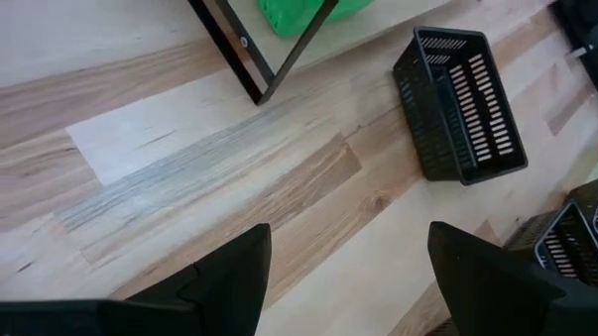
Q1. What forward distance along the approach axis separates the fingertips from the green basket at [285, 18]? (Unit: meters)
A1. Roughly 0.144 m.

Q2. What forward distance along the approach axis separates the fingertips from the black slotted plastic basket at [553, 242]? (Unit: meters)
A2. Roughly 0.261 m.

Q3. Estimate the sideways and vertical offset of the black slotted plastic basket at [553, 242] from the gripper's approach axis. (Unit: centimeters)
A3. 28.8 cm to the right, 15.6 cm down.

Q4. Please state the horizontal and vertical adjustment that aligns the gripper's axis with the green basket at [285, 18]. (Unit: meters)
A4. 0.035 m to the left, 0.085 m up.

